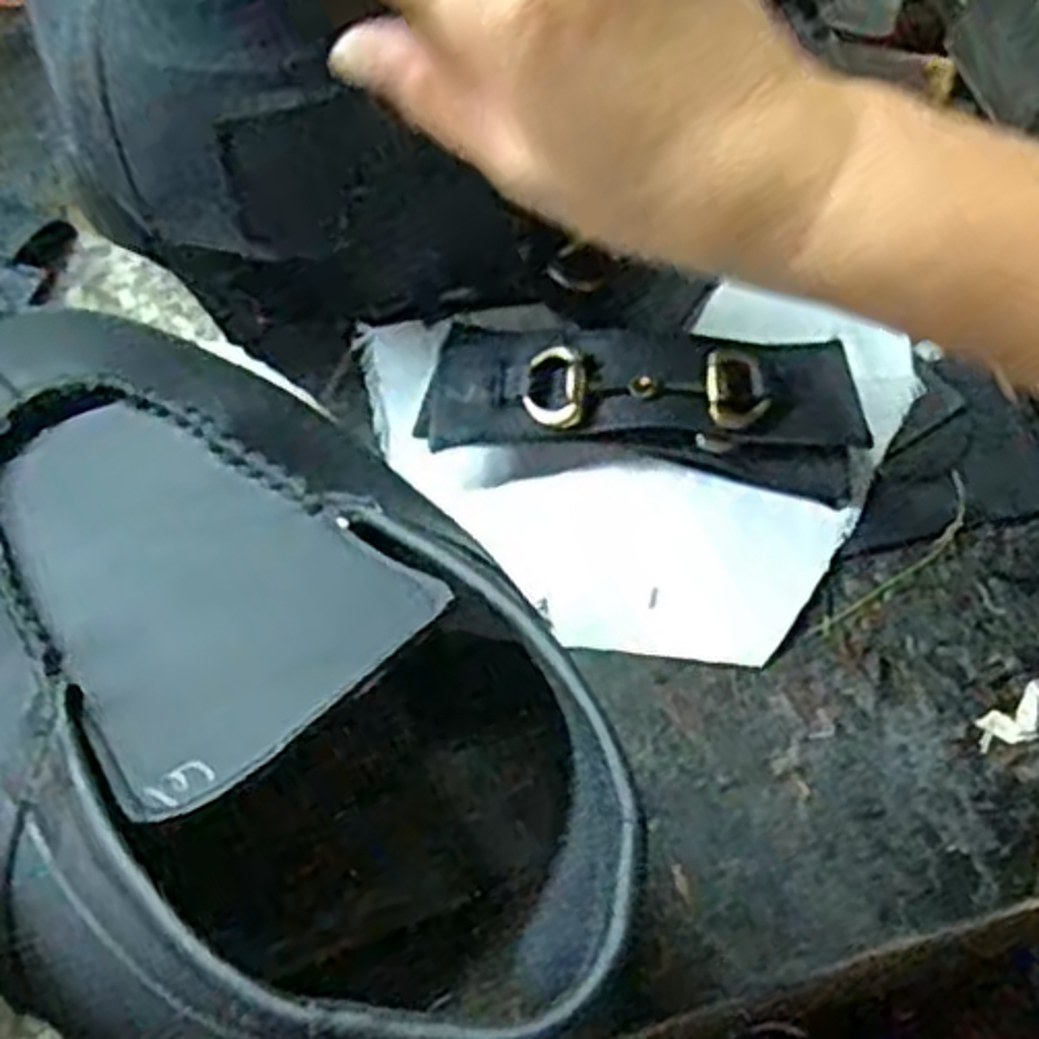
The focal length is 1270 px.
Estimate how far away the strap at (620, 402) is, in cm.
39.0
